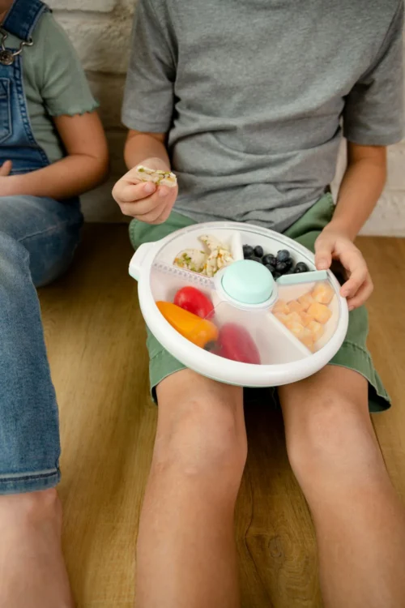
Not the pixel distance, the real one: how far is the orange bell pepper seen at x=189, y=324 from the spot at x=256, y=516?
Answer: 9.6 inches.
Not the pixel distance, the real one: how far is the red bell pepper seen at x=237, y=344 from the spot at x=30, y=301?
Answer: 8.7 inches.
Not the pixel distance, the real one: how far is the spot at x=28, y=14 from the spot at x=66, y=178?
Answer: 8.1 inches.
